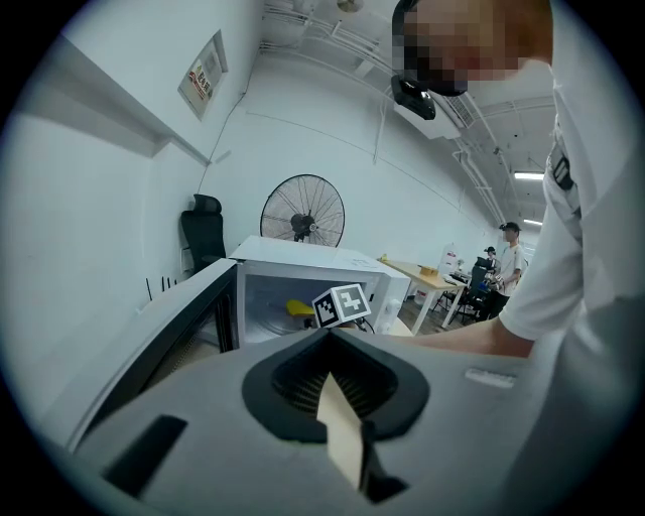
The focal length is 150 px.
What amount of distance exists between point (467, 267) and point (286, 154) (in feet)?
16.856

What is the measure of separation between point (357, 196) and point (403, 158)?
103.2 cm

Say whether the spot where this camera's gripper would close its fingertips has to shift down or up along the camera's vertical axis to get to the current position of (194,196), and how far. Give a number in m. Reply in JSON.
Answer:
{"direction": "up", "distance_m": 0.529}

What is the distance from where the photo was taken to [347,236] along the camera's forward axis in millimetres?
1930

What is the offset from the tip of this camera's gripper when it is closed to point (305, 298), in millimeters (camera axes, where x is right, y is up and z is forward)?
(-83, -110, 446)

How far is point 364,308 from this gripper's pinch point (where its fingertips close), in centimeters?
17.0

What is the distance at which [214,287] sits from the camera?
166mm

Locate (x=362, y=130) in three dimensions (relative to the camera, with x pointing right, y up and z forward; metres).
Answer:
(0.466, 1.607, 1.599)

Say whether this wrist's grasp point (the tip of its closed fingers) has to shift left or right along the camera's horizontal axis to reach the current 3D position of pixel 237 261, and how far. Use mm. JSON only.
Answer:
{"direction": "left", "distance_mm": 166}

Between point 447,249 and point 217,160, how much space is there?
4142mm

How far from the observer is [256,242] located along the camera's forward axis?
41.3 centimetres

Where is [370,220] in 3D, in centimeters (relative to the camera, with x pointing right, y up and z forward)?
(60.1, 47.9, 198.3)

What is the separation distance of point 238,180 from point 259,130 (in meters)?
0.589

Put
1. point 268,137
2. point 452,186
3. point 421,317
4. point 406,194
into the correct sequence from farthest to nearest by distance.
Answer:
point 452,186, point 406,194, point 421,317, point 268,137

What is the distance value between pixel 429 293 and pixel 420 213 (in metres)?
1.491

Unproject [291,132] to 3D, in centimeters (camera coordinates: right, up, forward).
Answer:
(-37.1, 134.2, 136.9)

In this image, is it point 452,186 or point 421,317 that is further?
point 452,186

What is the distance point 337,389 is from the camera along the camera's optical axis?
280 millimetres

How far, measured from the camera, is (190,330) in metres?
0.119

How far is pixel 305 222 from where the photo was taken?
3.913 ft

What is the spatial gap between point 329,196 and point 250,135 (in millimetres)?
1114

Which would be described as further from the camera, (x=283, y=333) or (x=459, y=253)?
(x=459, y=253)

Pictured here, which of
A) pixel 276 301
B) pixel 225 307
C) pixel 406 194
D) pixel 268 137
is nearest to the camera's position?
pixel 225 307

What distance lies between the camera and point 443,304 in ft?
8.163

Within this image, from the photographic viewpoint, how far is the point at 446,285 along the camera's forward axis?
1473 millimetres

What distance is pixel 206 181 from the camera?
112.9 centimetres

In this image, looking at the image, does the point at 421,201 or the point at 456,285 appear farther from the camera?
the point at 421,201
